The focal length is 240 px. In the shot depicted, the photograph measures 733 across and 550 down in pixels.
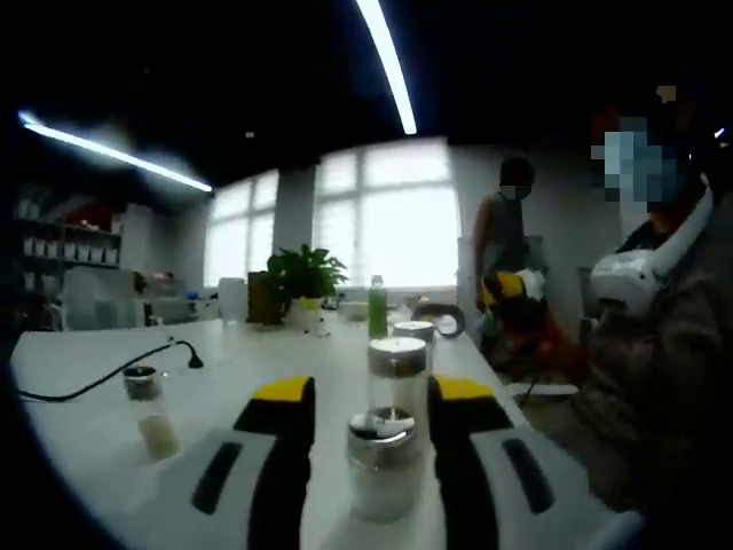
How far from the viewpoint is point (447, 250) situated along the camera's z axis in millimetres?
2492

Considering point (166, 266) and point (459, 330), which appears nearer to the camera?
point (459, 330)

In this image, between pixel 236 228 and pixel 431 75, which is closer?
pixel 431 75

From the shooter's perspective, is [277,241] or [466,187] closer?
[466,187]

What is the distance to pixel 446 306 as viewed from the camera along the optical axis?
76.6 centimetres

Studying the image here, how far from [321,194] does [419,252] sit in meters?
1.478

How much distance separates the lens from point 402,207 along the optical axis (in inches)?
104.49

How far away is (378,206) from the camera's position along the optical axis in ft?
8.977

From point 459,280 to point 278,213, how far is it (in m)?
2.516

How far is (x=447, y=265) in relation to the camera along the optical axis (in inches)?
97.82

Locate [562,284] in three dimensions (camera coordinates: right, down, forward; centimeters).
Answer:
(206.3, 13.9, 198.9)

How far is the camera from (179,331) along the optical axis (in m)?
0.679

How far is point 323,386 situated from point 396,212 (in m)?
2.480

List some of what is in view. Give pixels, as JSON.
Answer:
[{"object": "bottle", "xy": [381, 463]}, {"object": "white bench", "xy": [93, 378]}]

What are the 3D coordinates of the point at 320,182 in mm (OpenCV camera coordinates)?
(-698, -1183, 2972)

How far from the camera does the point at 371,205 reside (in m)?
2.760

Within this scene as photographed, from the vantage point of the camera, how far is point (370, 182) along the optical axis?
2.776m

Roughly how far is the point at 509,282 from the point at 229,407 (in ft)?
1.410
